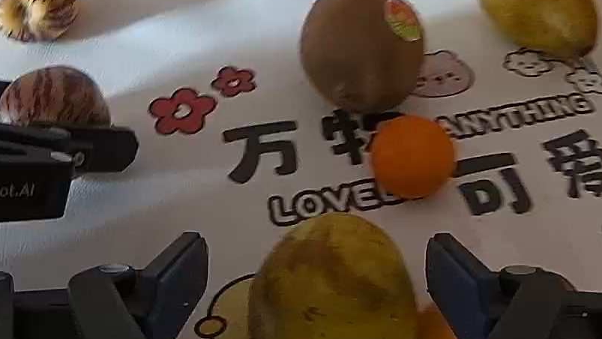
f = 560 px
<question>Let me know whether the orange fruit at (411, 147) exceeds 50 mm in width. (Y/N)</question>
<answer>N.</answer>
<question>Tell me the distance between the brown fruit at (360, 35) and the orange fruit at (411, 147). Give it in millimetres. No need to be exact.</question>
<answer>Measured in 3D, the distance from the brown fruit at (360, 35) to the orange fruit at (411, 147) is 52 mm.</answer>
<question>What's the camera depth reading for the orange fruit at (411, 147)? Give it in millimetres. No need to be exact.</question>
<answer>In camera coordinates, the orange fruit at (411, 147) has a depth of 214 mm.</answer>
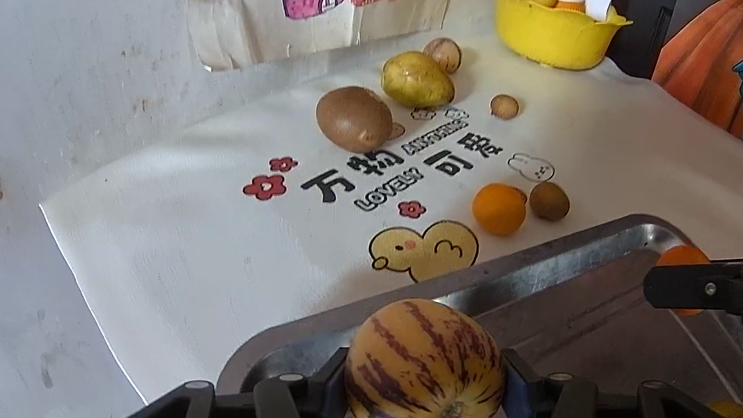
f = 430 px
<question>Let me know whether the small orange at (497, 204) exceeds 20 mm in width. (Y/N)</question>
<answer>Y.</answer>
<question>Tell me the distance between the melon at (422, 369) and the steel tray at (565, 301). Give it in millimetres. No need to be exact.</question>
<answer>Measured in 3D, the distance from the melon at (422, 369) to the steel tray at (565, 301) is 148 mm.</answer>
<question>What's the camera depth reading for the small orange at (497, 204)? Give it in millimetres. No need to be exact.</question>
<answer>In camera coordinates, the small orange at (497, 204) has a depth of 273 mm.</answer>
